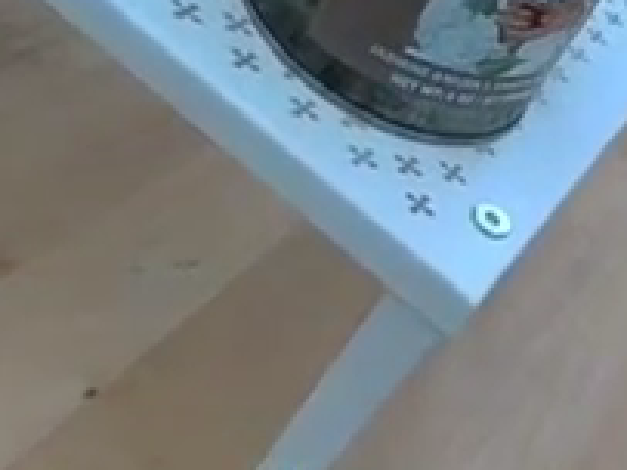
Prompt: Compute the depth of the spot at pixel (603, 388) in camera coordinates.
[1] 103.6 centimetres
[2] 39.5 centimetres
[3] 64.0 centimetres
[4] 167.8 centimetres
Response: [2]

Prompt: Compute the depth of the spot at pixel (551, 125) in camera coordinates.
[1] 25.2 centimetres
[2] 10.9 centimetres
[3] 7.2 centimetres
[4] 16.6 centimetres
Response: [1]

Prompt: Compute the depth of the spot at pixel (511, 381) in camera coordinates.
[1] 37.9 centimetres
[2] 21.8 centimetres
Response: [1]

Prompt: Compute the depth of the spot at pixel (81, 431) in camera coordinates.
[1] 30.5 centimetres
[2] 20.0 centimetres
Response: [1]

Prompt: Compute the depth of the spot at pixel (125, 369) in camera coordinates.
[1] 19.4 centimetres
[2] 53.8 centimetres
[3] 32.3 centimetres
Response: [3]

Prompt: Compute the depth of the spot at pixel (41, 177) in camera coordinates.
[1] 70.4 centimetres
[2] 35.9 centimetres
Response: [2]

